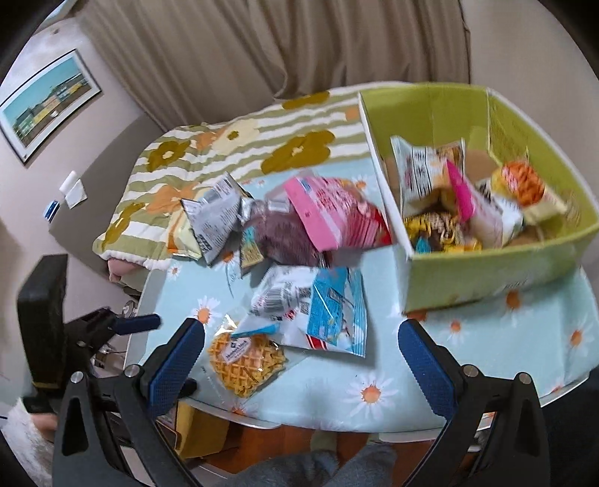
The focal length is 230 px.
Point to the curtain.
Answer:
(300, 41)

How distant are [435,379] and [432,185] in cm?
23.0

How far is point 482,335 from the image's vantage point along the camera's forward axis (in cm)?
18.2

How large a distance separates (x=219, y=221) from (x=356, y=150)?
0.582 m

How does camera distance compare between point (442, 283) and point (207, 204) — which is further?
point (207, 204)

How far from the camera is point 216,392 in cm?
24.1

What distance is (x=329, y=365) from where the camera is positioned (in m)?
0.228

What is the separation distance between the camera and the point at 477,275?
14.1 centimetres

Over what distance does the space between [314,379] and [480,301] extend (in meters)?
0.212

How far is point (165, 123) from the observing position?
1.318 m

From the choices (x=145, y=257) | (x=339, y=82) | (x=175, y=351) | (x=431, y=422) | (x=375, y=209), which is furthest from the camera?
(x=339, y=82)

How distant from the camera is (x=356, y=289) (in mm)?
232

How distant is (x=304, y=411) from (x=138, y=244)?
860 millimetres

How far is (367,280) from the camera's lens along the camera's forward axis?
0.881 feet

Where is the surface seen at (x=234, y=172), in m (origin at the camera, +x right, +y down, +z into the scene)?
(-0.262, -0.338, 0.858)

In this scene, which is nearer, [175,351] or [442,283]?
[175,351]

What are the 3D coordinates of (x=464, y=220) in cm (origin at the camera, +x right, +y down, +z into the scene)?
(15.9, -3.4, 17.8)

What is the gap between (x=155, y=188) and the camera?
36.54 inches
